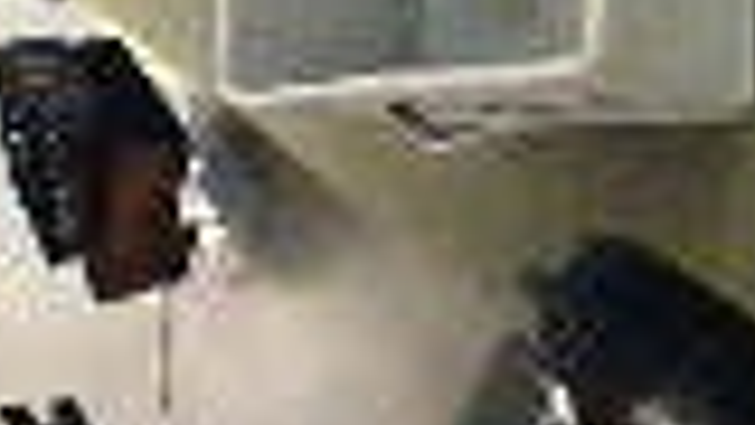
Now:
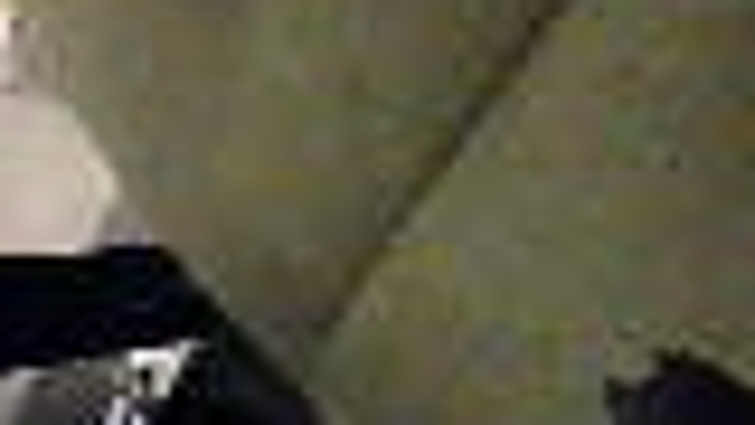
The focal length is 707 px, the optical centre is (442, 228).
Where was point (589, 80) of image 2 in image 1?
out of view
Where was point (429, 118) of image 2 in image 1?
out of view
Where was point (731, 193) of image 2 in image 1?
out of view
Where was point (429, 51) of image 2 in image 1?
out of view
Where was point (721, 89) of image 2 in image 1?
out of view
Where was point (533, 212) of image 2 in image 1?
out of view
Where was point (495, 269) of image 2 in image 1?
out of view
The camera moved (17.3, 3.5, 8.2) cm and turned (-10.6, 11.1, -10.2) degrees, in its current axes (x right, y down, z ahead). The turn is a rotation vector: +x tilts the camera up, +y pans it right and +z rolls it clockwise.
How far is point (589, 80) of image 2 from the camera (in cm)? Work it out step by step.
In image 1: out of view, so can't triangulate
Estimated depth: about 22.8 cm
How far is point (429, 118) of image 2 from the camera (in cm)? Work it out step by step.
In image 1: out of view, so can't triangulate
Estimated depth: about 26.3 cm
